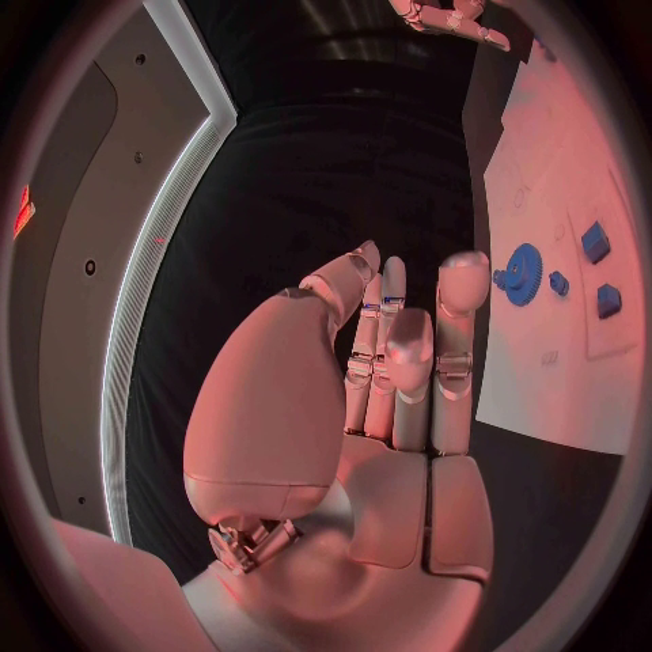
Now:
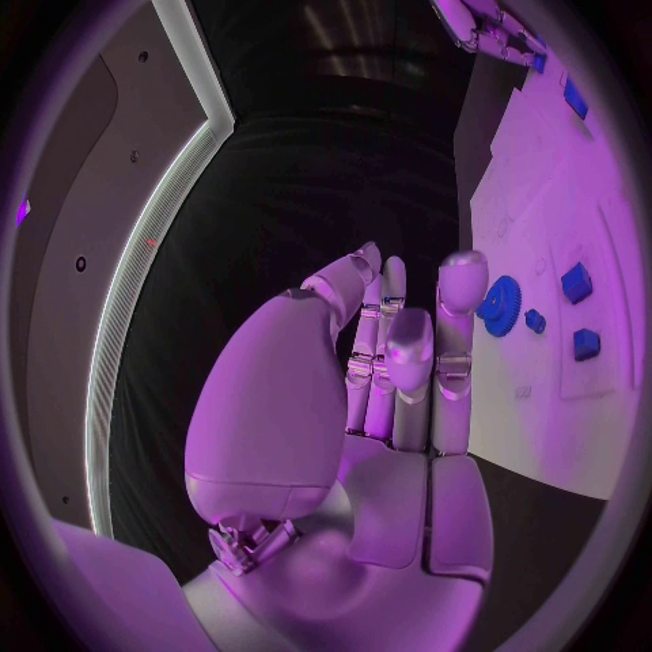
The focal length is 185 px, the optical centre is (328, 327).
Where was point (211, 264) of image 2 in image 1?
[221, 256]
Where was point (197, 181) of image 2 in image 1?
[203, 177]
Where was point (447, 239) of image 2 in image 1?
[461, 217]
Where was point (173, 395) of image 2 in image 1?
[187, 389]
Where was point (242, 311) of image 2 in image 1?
[254, 300]
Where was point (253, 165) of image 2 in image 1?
[258, 155]
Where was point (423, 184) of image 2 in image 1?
[432, 163]
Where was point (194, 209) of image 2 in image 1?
[202, 205]
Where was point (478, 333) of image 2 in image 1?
[500, 304]
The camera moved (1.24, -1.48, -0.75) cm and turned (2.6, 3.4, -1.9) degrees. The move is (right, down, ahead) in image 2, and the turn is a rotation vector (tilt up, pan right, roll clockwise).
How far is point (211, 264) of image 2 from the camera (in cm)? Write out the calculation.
Match in image 1: (221, 256)
Lens distortion: too large to triangulate
Estimated depth ≈ 81.0 cm
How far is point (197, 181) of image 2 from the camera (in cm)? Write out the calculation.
Match in image 1: (203, 177)
Lens distortion: too large to triangulate
Estimated depth ≈ 118.6 cm
